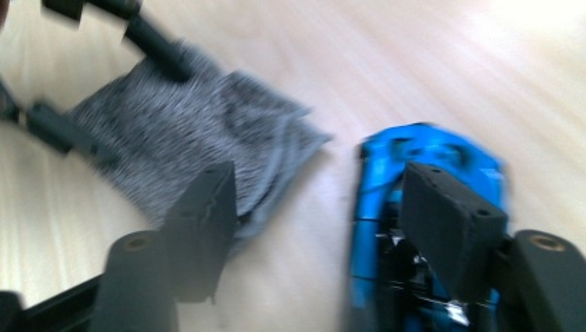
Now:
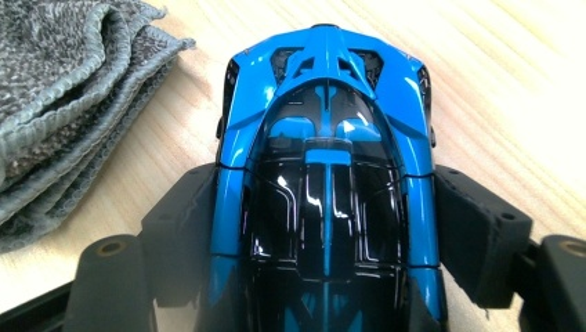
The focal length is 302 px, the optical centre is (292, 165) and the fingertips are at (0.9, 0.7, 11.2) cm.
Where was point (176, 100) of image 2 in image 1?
[322, 175]
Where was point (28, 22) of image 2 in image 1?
[233, 118]
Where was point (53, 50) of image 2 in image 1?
[247, 138]
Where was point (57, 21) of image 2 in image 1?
[255, 122]
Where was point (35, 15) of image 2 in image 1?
[239, 115]
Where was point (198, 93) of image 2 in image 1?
[336, 169]
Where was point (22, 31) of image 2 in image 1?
[229, 123]
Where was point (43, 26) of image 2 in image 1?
[244, 123]
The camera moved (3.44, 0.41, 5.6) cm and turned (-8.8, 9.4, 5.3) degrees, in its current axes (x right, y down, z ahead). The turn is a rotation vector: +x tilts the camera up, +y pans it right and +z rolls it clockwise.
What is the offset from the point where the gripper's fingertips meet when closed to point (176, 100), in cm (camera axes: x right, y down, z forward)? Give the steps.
Match in image 1: (322, 175)
Lens distortion: small
Without the rotation = (322, 175) rotated by (8.8, -9.4, -5.3) degrees = (271, 128)
Disparity in x = 271 - 176 = 95 px
Pixels from centre = 271 - 292 = -21 px
Depth = (focal length * move right - pixels from centre * move ahead) / disparity = (302 * 3.44 - (-21) * 5.6) / 95 = (1038.88 - (-117.6)) / 95 = 1156.48 / 95 = 12.2 cm
Right of the camera = (x - centre x) * depth / focal length = (176 - 292) * 12.2 / 302 = -4.7 cm
Down from the camera = (y - centre y) * depth / focal length = (100 - 165) * 12.2 / 302 = -2.6 cm
From the fingertips = (right, down, depth) - fingertips = (-4.7, -2.6, 12.2) - (0.9, 0.7, 11.2) = (-5.6, -3.3, 1.0) cm
Would the fingertips close on that exact spot? no
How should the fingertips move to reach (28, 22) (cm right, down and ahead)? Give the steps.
Match in image 1: (233, 118)
Lens distortion: small
Without the rotation = (233, 118) rotated by (8.8, -9.4, -5.3) degrees = (169, 74)
Disparity in x = 169 - 28 = 141 px
Pixels from centre = 169 - 292 = -123 px
Depth = (focal length * move right - pixels from centre * move ahead) / disparity = (302 * 3.44 - (-123) * 5.6) / 141 = (1038.88 - (-688.8)) / 141 = 1727.68 / 141 = 12.3 cm
Right of the camera ~ -10.9 cm
Down from the camera ~ -5.9 cm
From the fingertips = (right, down, depth) - fingertips = (-10.9, -5.9, 12.3) - (0.9, 0.7, 11.2) = (-11.8, -6.6, 1.1) cm
Would the fingertips close on that exact spot? no
